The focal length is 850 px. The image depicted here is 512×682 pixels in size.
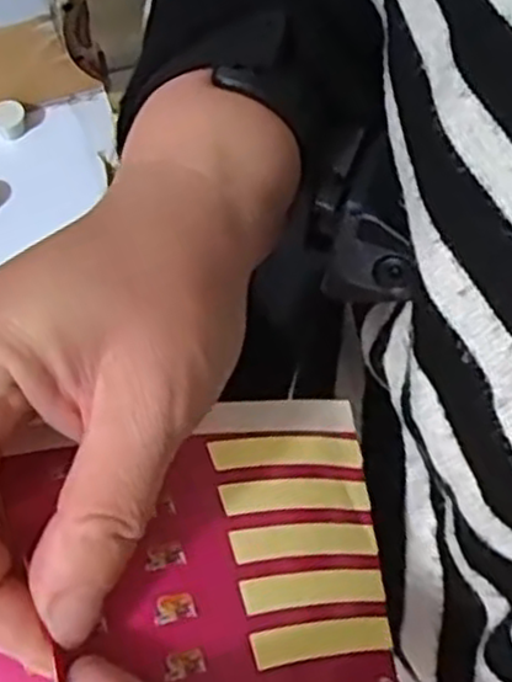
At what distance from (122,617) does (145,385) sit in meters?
0.053

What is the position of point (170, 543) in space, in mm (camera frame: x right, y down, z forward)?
(-21, 48, 205)

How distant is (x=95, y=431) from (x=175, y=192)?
0.065 m

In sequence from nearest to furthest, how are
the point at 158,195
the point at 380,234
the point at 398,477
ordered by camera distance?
the point at 158,195, the point at 380,234, the point at 398,477

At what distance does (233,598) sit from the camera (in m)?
0.208

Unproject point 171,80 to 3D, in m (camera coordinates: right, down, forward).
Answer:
(-0.024, -0.075, 0.237)

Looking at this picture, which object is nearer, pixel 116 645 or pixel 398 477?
pixel 116 645

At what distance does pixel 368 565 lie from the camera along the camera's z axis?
0.787ft

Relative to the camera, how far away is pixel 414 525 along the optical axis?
264 mm

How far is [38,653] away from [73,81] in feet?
0.967

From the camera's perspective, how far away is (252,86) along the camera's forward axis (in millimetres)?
230

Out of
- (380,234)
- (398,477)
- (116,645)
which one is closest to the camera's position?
(116,645)

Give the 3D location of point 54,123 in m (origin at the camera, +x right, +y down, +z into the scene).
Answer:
(-0.100, -0.108, 0.404)

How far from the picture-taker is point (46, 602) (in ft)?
0.587

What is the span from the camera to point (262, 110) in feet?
0.738

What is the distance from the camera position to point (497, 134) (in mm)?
196

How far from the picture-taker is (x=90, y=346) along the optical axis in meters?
0.182

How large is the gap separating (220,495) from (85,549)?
4.8 cm

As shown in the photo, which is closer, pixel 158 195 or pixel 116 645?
pixel 116 645

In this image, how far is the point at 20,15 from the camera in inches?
13.93

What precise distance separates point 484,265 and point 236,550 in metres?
0.091

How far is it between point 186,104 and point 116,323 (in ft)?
0.256

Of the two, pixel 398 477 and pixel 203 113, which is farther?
pixel 398 477
